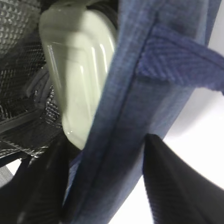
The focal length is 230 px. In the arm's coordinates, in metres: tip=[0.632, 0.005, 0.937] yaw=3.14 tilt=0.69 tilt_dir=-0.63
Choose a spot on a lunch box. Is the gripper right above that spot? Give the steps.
Lunch box: at (79, 70)
Going straight down, the gripper lands at: (179, 122)
Error right in the picture: about -0.042 m
Error up in the picture: about 0.048 m
Picture right, in the arm's axes = (cos(yaw), sin(yaw)) = (cos(3.14), sin(3.14)) = (-1.000, 0.002)
Picture up, in the arm's axes = (-sin(yaw), cos(yaw)) = (-0.002, -1.000)
Move = error right * picture right + error up * picture up = -0.042 * (-1.000, 0.002) + 0.048 * (-0.002, -1.000) = (0.042, -0.048) m
Target = tip + move = (0.632, 0.005) + (0.042, -0.048) = (0.674, -0.043) m
Length of the move = sqrt(0.042^2 + (-0.048)^2) = 0.064 m
Lined up (within 0.02 m)? 0.064 >= 0.02, so no
